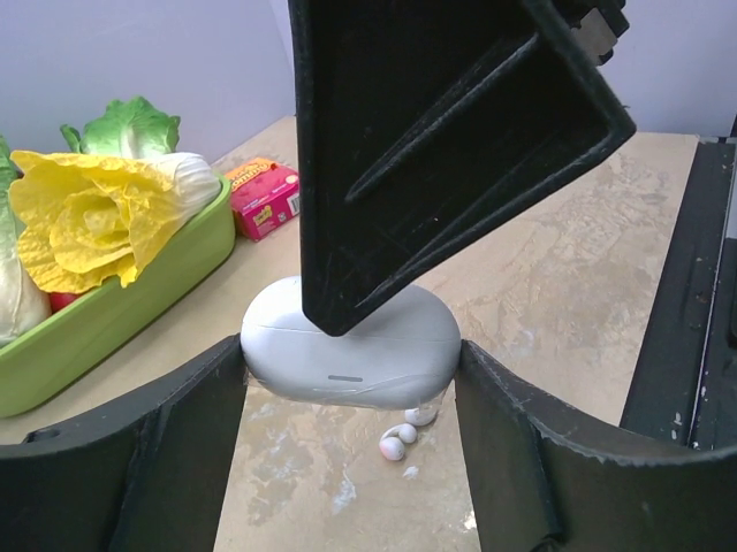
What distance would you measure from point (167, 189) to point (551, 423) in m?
0.42

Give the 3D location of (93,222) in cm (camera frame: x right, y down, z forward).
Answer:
(-24.3, -4.9, 38.4)

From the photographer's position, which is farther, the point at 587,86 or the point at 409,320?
the point at 409,320

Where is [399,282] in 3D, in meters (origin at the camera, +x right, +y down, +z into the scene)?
(0.005, 0.001, 0.106)

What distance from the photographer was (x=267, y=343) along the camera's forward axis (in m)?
0.13

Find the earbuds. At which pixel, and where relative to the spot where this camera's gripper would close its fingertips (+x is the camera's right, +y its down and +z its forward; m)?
[402, 437], offset (0.027, 0.086, 0.164)

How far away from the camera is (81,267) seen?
38.9cm

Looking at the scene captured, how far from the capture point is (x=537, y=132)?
84 mm

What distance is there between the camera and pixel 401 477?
0.30 m

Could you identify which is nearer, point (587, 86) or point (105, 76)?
point (587, 86)

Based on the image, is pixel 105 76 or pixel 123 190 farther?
pixel 105 76

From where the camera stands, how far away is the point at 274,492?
30.7 cm

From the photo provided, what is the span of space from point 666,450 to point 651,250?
401 mm

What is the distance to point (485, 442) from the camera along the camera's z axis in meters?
0.11

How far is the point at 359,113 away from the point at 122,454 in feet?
0.24

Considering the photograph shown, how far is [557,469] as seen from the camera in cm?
6.9

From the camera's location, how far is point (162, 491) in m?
0.09

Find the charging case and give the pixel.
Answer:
(347, 338)
